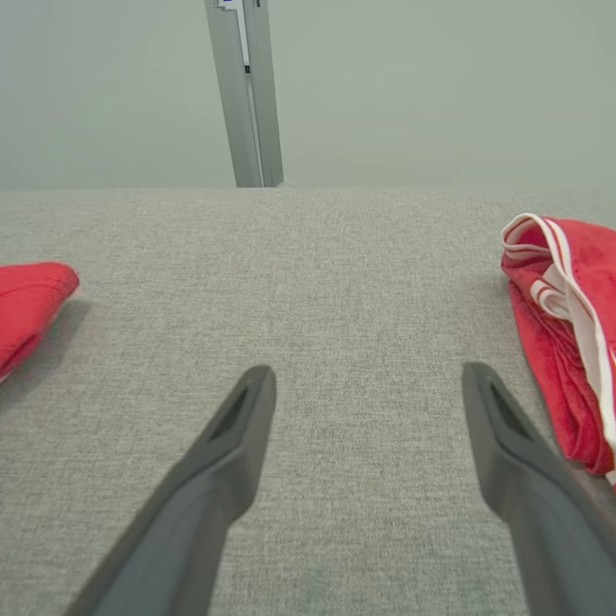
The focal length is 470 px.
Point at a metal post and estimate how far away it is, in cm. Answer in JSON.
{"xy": [237, 92], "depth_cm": 64.2}
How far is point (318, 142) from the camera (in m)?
0.691
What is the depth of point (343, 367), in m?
0.213
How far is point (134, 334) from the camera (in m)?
0.228
